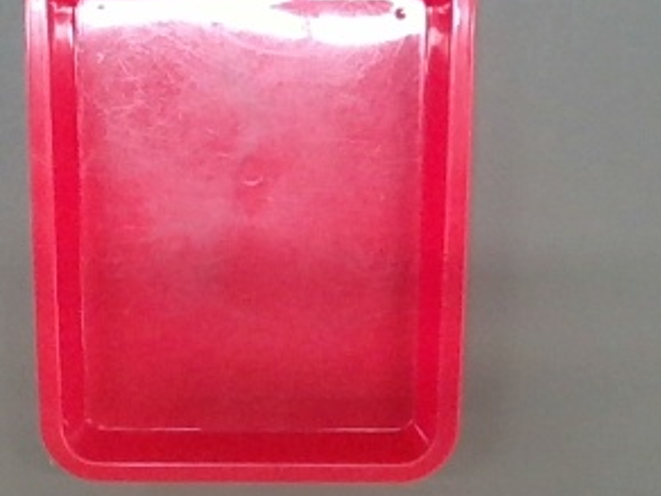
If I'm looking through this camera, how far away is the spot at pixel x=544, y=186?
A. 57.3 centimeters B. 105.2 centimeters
A
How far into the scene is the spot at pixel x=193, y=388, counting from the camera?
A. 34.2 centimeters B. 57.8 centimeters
B
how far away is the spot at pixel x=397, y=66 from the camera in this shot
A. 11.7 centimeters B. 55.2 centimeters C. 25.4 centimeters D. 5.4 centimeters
B
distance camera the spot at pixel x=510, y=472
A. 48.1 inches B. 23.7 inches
B
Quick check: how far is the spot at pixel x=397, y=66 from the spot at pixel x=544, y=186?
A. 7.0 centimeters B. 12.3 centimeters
B
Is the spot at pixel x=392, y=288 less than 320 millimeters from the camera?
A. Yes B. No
B
